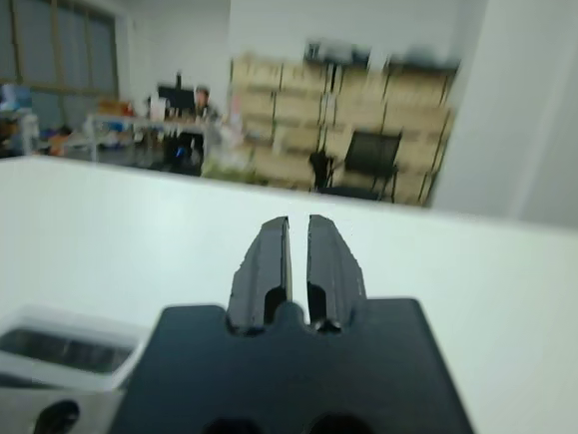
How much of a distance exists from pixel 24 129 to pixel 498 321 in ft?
13.653

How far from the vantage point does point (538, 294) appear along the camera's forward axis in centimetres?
33.1

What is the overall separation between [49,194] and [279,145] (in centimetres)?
262.9

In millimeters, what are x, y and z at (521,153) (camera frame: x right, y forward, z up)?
(1803, 2265, 496)

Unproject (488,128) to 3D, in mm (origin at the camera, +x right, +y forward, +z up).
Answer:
(1555, 2301, 691)

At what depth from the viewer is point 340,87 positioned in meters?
2.863

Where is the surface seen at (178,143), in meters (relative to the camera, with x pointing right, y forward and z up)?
(-1.401, 3.867, 0.931)

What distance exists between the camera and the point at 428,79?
2.668 m

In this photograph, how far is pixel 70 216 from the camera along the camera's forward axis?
443 millimetres

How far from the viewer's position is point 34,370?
0.159 m

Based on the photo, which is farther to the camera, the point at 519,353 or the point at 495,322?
the point at 495,322

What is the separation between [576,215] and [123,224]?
3.085 meters

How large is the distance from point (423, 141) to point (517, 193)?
2.777ft

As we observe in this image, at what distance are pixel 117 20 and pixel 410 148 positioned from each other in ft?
14.370

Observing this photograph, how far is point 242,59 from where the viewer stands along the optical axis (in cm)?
303.8

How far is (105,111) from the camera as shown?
3.603 metres

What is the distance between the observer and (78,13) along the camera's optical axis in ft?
13.542

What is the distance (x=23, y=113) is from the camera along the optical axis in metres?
3.087

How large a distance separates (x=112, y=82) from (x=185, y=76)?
4.793 feet

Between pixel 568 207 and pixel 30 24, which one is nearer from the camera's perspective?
pixel 568 207

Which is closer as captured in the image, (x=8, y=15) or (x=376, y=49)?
(x=376, y=49)

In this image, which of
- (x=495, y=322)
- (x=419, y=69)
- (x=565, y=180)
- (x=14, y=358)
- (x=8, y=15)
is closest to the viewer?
(x=14, y=358)

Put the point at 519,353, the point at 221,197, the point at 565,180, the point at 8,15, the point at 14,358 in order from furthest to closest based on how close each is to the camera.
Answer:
the point at 8,15, the point at 565,180, the point at 221,197, the point at 519,353, the point at 14,358
